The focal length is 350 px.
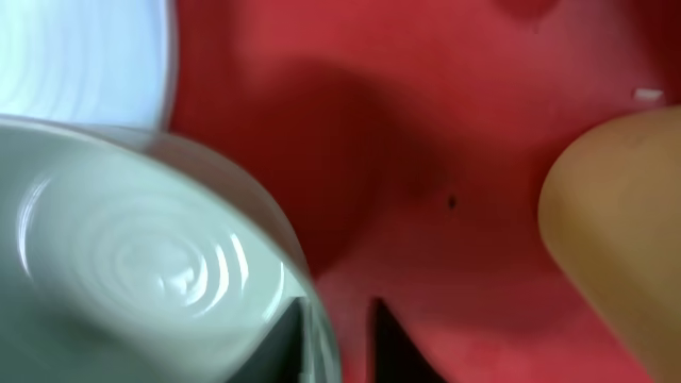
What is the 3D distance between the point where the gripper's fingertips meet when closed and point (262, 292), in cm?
4.1

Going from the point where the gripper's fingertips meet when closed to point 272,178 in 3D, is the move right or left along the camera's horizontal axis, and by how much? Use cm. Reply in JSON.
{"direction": "left", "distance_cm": 2.4}

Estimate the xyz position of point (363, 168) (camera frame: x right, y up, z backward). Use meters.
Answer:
(0.008, 0.008, -0.121)

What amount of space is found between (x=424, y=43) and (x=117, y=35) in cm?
10.2

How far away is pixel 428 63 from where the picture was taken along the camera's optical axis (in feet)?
0.36

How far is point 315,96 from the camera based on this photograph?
0.12m

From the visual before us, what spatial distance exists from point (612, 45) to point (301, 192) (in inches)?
4.27

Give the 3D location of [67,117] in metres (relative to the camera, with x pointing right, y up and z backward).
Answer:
(-0.100, 0.027, -0.125)

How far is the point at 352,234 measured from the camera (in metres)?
0.13

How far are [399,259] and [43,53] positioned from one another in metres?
0.15

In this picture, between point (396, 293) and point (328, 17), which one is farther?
point (396, 293)

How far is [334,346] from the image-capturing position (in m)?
0.14

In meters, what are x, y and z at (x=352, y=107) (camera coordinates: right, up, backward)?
(0.004, 0.029, -0.116)

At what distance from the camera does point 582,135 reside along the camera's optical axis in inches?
4.26

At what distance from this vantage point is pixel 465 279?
12.7 centimetres

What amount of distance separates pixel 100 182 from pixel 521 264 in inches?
5.95

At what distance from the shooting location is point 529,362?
13.2cm

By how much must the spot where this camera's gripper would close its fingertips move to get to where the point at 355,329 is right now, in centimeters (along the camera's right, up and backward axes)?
(0.7, -2.1, -4.2)

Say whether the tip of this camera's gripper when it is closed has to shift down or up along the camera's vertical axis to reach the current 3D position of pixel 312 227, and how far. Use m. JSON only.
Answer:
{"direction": "up", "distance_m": 0.021}

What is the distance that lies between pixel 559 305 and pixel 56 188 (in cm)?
18.6

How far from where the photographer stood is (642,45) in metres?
0.10

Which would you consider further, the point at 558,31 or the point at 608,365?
the point at 608,365

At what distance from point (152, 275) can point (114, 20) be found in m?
0.09

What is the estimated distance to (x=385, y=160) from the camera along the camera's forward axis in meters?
0.12
